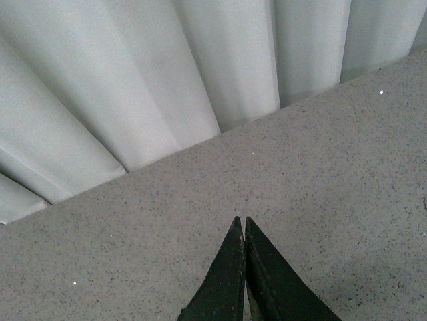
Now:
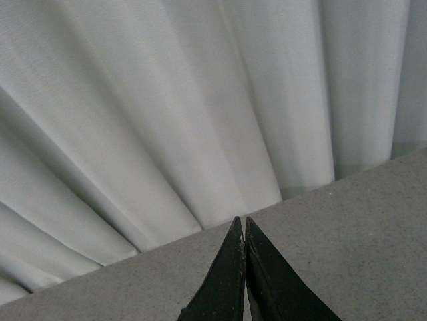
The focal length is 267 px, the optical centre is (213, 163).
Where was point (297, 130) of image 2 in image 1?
[233, 36]
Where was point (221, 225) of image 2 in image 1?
[148, 165]
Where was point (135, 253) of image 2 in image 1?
[44, 205]
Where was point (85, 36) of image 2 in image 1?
out of view
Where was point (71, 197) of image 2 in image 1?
out of view
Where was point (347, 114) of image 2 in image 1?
[294, 23]
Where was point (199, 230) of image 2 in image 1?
[123, 173]
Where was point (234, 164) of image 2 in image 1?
[152, 81]
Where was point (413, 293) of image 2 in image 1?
[357, 222]
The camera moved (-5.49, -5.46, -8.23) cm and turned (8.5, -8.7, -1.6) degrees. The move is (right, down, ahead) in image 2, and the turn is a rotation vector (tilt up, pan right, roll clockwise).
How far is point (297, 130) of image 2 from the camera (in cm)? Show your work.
Same point in image 1: (233, 36)
Lens distortion: small
Without the rotation = (233, 36) rotated by (-8.5, 8.7, 1.6) degrees = (275, 81)
Disparity in y = 81 − 130 = -49 px
Pixels from centre = 81 − 163 = -82 px
Depth = (focal length × move down − pixels from centre × move ahead) / disparity = (267 × (-5.46) − (-82) × (-8.23)) / (-49) = (-1457.82 − 674.86) / (-49) = -2132.68 / (-49) = 43.5 cm
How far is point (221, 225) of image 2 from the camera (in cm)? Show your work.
Same point in image 1: (148, 165)
Lens distortion: small
Without the rotation = (148, 165) rotated by (-8.5, 8.7, 1.6) degrees = (189, 203)
Disparity in x = 189 − 221 = -32 px
Pixels from centre = 189 − 213 = -24 px
Depth = (focal length × move right − pixels from centre × move ahead) / disparity = (267 × (-5.49) − (-24) × (-8.23)) / (-32) = (-1465.83 − 197.52) / (-32) = -1663.35 / (-32) = 52.0 cm
